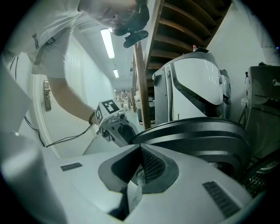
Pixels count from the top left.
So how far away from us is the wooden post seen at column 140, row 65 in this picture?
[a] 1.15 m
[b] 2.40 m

a

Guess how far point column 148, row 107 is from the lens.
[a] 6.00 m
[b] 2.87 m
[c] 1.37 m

c

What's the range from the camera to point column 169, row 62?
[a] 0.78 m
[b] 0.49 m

b

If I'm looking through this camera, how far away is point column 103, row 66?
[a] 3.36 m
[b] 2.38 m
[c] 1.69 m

b

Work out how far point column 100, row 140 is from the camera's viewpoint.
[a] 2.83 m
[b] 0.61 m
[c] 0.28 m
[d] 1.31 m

d

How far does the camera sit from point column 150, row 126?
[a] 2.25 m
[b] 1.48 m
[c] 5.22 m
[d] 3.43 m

b

